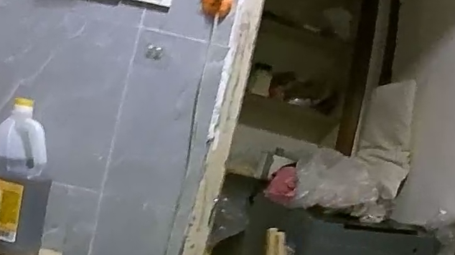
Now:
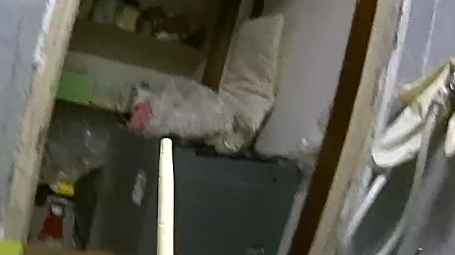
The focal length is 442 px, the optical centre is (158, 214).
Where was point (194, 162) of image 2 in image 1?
[343, 234]
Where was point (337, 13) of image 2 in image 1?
out of view
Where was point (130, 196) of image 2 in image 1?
out of view
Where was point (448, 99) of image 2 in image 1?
out of view
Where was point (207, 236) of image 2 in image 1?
out of view
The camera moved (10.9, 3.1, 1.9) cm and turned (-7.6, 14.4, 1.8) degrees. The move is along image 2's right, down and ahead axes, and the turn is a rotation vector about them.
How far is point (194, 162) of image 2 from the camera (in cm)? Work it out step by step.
Same point in image 1: (343, 234)
Lens distortion: too large to triangulate
Estimated depth ≈ 123.5 cm
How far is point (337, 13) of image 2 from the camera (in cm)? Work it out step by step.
Same point in image 1: out of view, so can't triangulate
Estimated depth ≈ 128.5 cm
